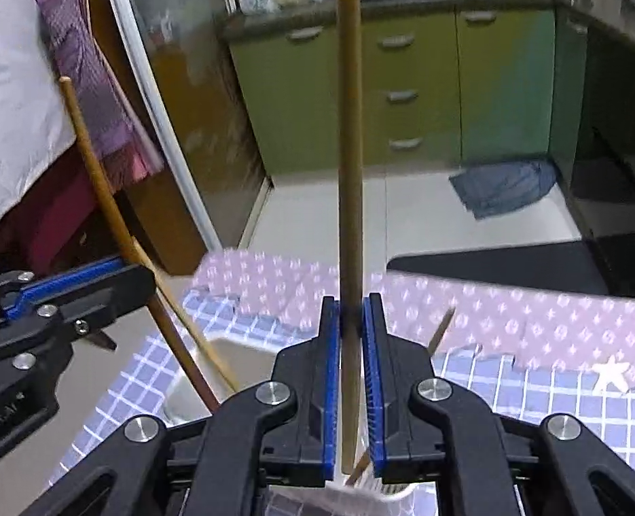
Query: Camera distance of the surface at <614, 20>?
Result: 83.0 cm or so.
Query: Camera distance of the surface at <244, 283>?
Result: 51.2 cm or so.
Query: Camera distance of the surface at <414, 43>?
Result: 136.2 cm or so.
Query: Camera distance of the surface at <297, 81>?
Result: 154.1 cm or so.
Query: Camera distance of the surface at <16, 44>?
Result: 81.9 cm or so.
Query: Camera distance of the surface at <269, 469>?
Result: 7.3 cm or so.
